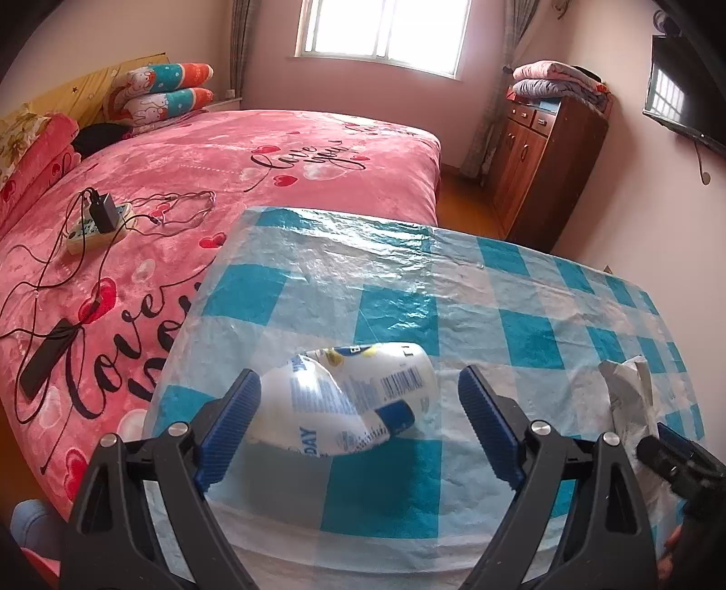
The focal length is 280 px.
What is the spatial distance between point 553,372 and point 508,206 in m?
1.542

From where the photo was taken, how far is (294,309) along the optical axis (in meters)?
0.184

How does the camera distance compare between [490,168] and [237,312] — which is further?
[490,168]

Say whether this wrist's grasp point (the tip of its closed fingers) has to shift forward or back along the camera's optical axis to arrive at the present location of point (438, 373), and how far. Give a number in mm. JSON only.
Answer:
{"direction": "forward", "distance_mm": 31}

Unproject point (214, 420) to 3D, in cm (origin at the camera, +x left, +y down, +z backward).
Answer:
(4.6, 4.0, -7.4)

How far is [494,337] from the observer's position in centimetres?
18.6

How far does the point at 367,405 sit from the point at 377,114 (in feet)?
8.165

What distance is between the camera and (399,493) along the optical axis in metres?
0.109

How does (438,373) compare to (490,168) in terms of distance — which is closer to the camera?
(438,373)

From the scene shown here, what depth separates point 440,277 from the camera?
0.739 ft

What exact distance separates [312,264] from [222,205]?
0.346m

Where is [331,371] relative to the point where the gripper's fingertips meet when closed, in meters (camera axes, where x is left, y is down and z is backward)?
(0.012, 0.001, 0.003)

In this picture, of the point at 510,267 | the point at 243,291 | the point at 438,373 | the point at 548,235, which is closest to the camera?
the point at 438,373

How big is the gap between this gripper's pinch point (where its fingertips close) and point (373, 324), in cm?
5.5

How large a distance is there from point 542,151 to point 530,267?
123.1 cm

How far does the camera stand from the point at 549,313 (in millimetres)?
213

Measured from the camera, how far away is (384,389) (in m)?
0.119

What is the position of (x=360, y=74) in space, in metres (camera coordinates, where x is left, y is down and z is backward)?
(-0.018, -1.862, -1.792)

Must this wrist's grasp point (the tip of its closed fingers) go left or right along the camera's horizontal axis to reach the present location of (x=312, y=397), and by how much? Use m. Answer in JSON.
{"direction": "left", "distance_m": 0.020}

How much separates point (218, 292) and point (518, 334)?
23.0 centimetres

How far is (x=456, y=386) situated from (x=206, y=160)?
2.587 feet

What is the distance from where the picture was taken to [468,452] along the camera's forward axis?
126 millimetres

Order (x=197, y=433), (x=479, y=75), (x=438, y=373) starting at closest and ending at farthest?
(x=197, y=433) → (x=438, y=373) → (x=479, y=75)

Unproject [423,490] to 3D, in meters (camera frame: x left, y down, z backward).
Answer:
(-0.032, 0.096, -0.110)

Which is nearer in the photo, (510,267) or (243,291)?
(243,291)

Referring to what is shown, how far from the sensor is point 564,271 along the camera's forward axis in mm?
268

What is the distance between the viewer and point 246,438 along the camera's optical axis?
11.9 centimetres
